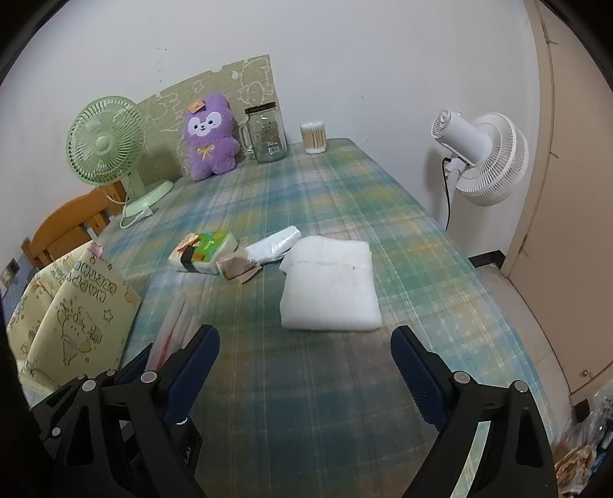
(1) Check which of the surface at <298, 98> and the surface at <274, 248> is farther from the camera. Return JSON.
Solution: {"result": "surface at <298, 98>"}
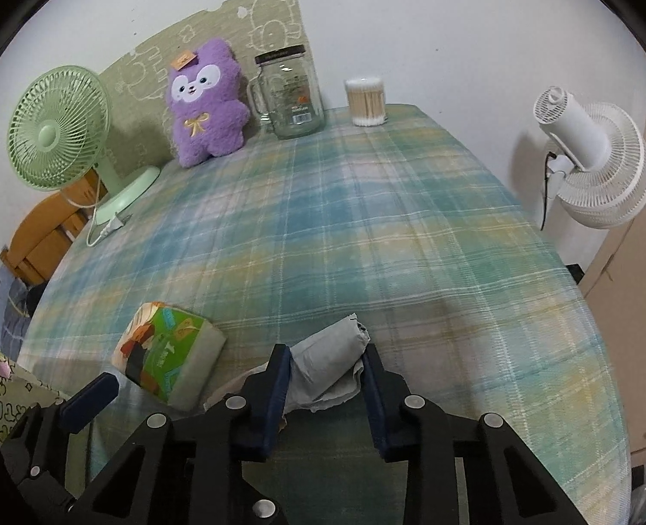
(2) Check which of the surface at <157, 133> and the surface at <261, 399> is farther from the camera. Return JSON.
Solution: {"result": "surface at <157, 133>"}
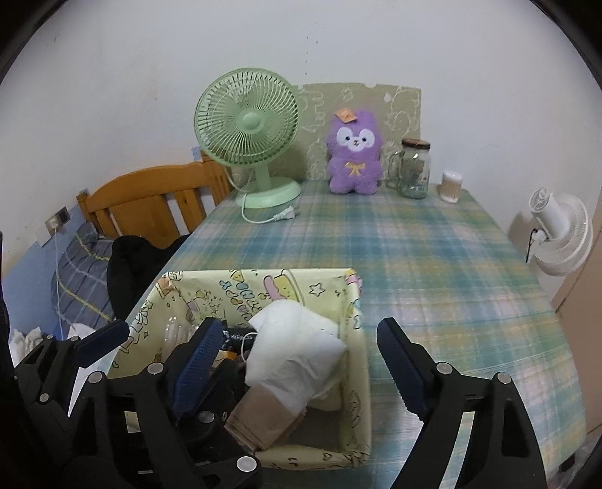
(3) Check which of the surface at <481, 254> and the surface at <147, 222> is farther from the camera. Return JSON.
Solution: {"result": "surface at <147, 222>"}
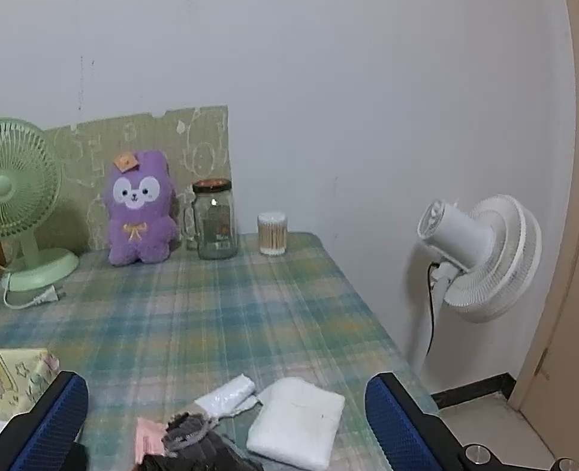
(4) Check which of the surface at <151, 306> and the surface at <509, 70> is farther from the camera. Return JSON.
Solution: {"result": "surface at <509, 70>"}
